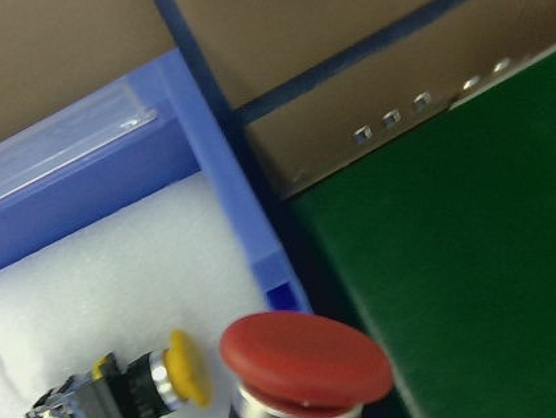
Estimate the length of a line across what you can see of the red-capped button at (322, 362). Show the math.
Physical span ≈ 4.1 cm
Opposite edges: (220, 346), (391, 374)
Span in the image = sqrt((391 - 220)^2 + (374 - 346)^2) = 173 px
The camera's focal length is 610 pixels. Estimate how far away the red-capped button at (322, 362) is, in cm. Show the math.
Distance from the camera = focal length * physical span / span in the image = 610 * 4.1 / 173 = 14.5 cm
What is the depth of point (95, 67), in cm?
33.0
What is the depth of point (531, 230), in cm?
26.4
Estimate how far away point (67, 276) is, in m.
0.311
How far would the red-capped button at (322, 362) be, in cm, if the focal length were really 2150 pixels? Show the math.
Distance from the camera = focal length * physical span / span in the image = 2150 * 4.1 / 173 = 51.0 cm
